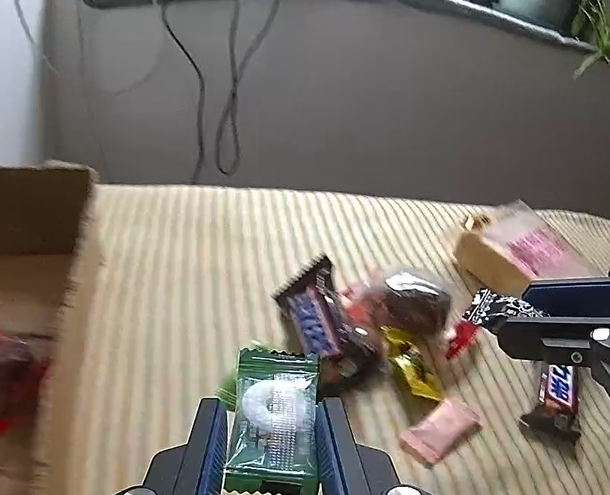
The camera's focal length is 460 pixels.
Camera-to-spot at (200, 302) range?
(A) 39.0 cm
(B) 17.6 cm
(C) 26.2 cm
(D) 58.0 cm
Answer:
C
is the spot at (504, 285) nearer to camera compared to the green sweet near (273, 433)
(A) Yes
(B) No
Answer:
B
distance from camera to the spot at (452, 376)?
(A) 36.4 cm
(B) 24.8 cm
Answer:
B
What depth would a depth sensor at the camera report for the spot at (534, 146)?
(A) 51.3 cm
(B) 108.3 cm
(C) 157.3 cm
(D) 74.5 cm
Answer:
D
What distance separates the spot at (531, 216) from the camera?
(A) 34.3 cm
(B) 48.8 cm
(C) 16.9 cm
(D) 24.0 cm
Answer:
A
